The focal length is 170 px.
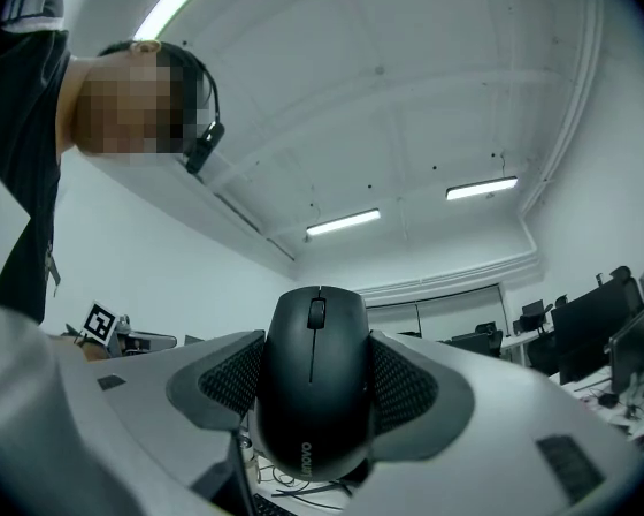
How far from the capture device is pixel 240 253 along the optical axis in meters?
2.947

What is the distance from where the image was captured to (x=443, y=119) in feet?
5.222

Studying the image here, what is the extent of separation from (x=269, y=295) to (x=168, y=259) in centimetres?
197.0

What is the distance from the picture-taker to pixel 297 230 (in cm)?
381.9

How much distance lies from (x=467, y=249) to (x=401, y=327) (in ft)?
6.789

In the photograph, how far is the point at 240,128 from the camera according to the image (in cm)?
181.1

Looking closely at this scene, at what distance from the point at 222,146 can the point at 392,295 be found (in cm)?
387.2

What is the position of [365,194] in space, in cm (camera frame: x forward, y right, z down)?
(283.5, 75.1, -109.3)

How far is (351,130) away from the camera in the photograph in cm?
190.2

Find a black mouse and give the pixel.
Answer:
(314, 381)

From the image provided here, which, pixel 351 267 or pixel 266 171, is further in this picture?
pixel 351 267

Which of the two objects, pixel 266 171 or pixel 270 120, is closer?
pixel 270 120

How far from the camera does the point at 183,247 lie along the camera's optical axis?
195.2 cm

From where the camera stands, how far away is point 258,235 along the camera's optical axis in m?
3.468

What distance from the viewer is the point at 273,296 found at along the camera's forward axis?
344.8 cm

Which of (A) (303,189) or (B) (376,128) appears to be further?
(A) (303,189)

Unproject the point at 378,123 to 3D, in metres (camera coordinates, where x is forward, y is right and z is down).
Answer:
(1.790, 0.737, -1.682)

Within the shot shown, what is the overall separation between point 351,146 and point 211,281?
9.040 feet
